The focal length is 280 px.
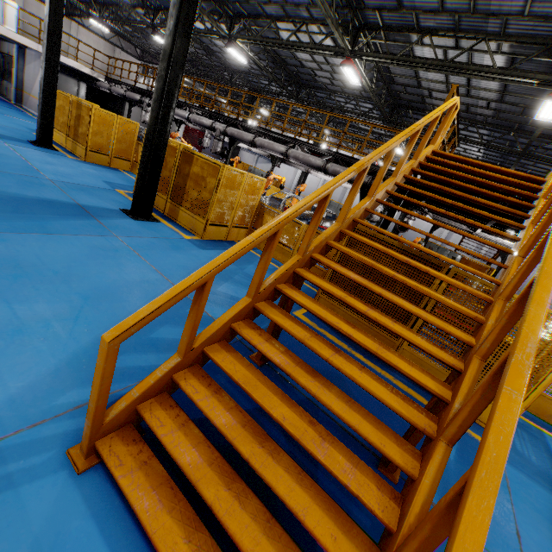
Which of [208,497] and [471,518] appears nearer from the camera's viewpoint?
[471,518]

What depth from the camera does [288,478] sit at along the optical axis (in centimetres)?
208

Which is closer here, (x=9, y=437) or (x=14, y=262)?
(x=9, y=437)

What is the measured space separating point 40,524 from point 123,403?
80 cm

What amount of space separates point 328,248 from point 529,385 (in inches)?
156

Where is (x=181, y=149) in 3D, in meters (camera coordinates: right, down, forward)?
(-2.90, -3.88, 8.48)

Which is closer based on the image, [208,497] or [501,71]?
[208,497]

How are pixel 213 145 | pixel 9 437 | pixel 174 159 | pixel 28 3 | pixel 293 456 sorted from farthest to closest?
pixel 28 3 → pixel 213 145 → pixel 174 159 → pixel 293 456 → pixel 9 437

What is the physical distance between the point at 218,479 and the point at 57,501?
1117 mm

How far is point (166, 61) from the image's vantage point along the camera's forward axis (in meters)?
6.60

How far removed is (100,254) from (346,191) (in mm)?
33720

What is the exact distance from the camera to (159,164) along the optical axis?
759cm

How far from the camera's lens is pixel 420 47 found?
37.4 feet

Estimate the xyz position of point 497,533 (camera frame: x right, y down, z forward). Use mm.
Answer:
(2420, 2817, 3020)

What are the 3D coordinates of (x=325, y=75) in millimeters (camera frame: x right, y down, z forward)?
(3220, -13021, 17922)

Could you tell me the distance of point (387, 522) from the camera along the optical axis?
6.09 ft

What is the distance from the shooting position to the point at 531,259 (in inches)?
112

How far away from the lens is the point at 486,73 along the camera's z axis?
9.31m

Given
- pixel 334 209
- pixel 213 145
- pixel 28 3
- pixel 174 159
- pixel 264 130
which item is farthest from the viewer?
pixel 28 3

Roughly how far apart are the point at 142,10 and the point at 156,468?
2820 cm

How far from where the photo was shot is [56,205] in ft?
21.5

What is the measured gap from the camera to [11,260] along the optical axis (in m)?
4.11

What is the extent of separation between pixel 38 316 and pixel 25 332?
32 centimetres
